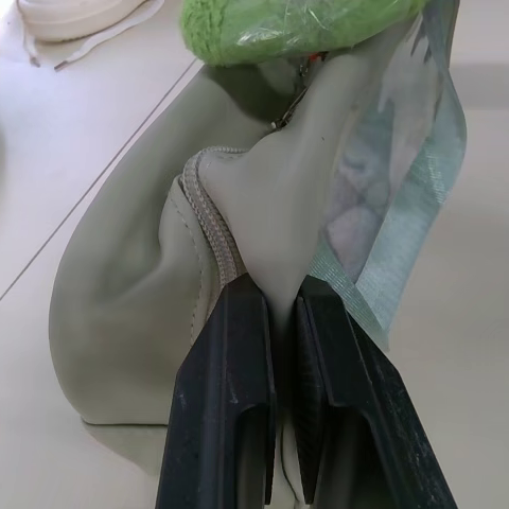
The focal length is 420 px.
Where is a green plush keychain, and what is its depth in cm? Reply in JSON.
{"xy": [228, 32], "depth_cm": 11.7}
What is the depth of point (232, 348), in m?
0.065
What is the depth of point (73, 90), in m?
0.425
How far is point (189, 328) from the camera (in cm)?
10.6
